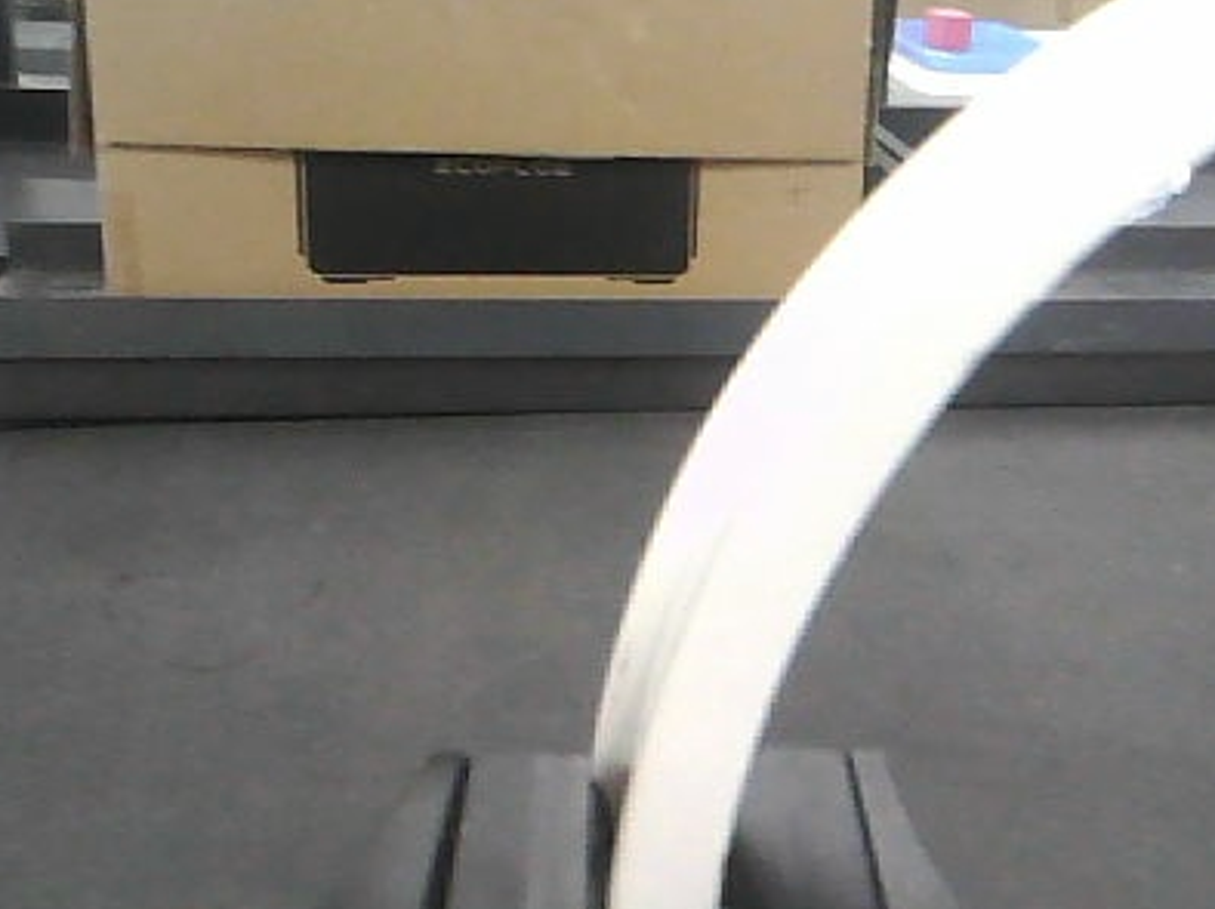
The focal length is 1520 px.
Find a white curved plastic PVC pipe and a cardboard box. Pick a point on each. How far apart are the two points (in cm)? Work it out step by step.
White curved plastic PVC pipe: at (1167, 72), depth ≈ 9.0 cm
Cardboard box: at (350, 109), depth ≈ 87.4 cm
Difference in the image plane ≈ 24.9 cm
Depth difference = 87.4 - 9.0 = 78.4 cm
Distance = √(difference in the image plane² + depth difference²) = √(24.9² + 78.4²) = 82.3 cm
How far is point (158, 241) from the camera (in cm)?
88.2
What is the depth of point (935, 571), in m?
0.795
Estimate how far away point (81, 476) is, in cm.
84.7
